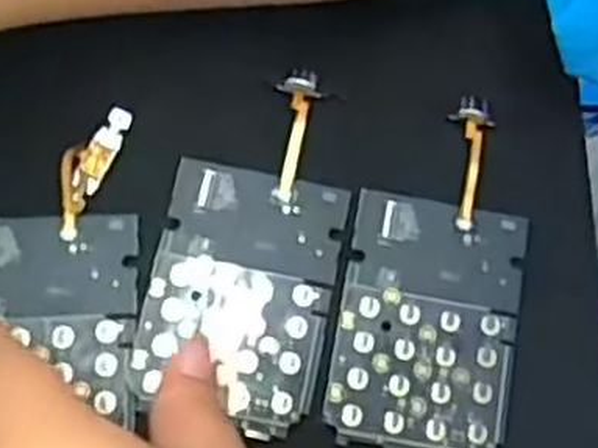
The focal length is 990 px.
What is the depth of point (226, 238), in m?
0.314
